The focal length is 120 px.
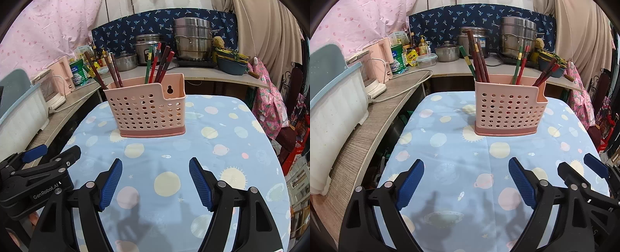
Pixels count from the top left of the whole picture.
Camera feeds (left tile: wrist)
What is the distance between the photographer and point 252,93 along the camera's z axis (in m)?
0.645

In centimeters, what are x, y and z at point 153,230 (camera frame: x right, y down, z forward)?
(-0.4, 17.1, 15.5)

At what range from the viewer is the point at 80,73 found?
66.9cm

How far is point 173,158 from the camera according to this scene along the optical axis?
26.2 cm

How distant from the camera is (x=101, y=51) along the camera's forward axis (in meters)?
0.992

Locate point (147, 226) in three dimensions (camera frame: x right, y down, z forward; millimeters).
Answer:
(-15, 168, 160)

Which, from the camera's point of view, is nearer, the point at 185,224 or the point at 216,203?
the point at 216,203

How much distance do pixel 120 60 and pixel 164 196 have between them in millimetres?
884

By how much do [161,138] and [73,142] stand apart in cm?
30.7

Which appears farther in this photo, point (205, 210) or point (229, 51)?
point (229, 51)

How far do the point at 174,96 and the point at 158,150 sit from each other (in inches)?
5.63

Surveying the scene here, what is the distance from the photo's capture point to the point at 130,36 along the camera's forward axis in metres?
0.874

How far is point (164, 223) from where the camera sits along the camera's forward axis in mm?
162

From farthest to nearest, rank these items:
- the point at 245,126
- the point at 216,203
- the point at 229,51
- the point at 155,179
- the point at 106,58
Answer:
the point at 229,51, the point at 245,126, the point at 106,58, the point at 155,179, the point at 216,203

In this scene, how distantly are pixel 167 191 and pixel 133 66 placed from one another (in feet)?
2.885

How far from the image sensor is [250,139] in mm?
258

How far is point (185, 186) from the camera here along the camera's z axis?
0.691 ft

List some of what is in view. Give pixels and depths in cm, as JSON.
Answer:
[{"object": "pink perforated utensil holder", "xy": [147, 110], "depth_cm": 27.0}, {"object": "blue planet-print tablecloth", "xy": [213, 147], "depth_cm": 26.6}]
